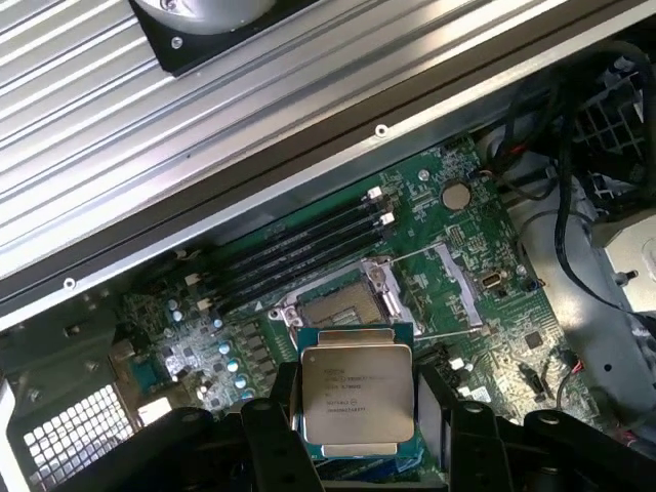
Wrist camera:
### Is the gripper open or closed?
Closed on a processor

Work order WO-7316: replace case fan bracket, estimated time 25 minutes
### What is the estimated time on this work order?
25 minutes

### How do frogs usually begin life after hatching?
Most frogs begin life as tadpoles that swim in water.

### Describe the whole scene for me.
A black gripper holds a square computer processor above a green motherboard inside an open metal case. Dark memory slots sit beside an open processor socket, and black cables run along the right side. A ridged silver metal surface fills the upper left.

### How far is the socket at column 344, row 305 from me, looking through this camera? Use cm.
30.1cm

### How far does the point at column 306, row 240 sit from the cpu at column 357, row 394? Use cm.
17.6cm

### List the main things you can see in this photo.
Processor, green circuit board, memory slots, cables, metal case, black gripper

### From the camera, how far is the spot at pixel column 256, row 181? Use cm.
15.6cm

